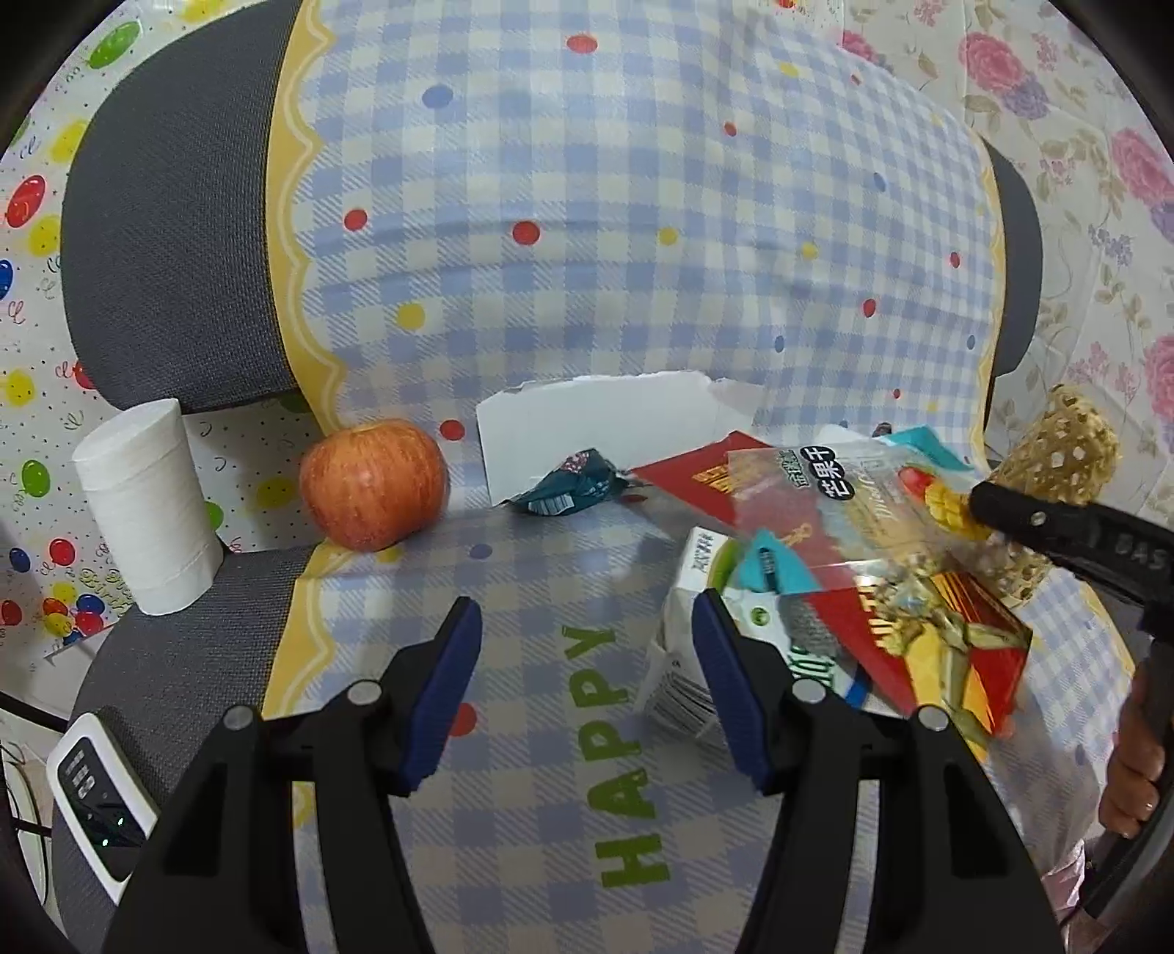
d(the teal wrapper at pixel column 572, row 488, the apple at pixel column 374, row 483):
105 millimetres
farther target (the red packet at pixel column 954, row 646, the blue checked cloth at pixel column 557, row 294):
the blue checked cloth
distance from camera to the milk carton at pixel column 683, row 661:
126 millimetres
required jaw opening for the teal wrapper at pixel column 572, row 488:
28 millimetres
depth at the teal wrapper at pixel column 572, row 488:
246 millimetres
